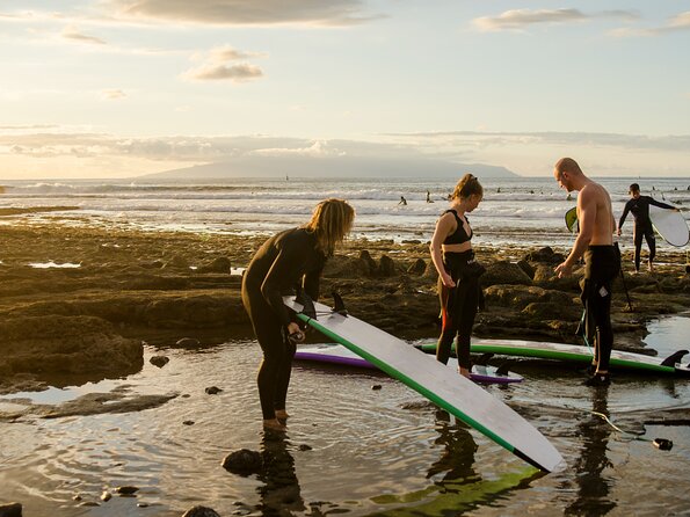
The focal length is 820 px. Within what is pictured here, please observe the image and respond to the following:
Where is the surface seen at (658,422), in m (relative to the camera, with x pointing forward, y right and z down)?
(6.94, 2.66, 1.39)

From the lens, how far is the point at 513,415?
622 centimetres

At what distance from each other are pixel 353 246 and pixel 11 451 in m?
19.7

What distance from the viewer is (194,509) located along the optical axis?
4711 mm

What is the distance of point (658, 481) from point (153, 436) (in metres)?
3.73

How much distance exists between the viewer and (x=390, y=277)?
1635 cm

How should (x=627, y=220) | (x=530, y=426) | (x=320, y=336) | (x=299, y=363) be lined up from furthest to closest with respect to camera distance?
(x=627, y=220) > (x=320, y=336) > (x=299, y=363) > (x=530, y=426)

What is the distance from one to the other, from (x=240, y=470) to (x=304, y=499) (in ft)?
2.21

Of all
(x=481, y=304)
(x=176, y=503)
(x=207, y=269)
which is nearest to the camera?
(x=176, y=503)

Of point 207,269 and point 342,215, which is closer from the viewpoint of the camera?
point 342,215

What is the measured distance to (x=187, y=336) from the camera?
35.8 ft

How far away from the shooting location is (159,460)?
5881 mm

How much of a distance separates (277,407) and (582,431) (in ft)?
8.30

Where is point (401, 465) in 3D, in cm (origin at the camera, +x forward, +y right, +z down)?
(583, 41, 148)

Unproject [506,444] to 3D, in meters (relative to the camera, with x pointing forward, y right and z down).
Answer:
(5.56, 1.10, 1.27)

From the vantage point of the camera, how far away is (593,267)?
26.9 ft

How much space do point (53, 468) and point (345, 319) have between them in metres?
2.70

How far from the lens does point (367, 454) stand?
605 cm

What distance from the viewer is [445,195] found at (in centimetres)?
7729

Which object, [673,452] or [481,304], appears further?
[481,304]

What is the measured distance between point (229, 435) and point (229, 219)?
1444 inches

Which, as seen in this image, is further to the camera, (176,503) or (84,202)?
(84,202)

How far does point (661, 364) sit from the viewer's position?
8811mm
